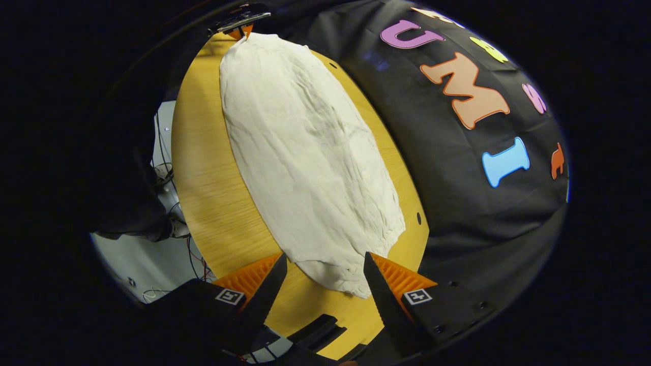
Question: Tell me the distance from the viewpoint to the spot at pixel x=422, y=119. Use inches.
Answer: Roughly 23.2 inches.

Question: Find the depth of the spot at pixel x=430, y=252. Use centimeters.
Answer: Approximately 68.3 centimeters.

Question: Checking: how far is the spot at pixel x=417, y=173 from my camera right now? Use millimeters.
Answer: 691 millimeters or so.

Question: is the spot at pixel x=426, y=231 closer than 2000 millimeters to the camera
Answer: yes

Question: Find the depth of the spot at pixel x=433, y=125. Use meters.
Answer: The depth is 0.568 meters.

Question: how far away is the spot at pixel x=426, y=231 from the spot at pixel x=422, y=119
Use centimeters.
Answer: Around 59.5 centimeters, point to point.

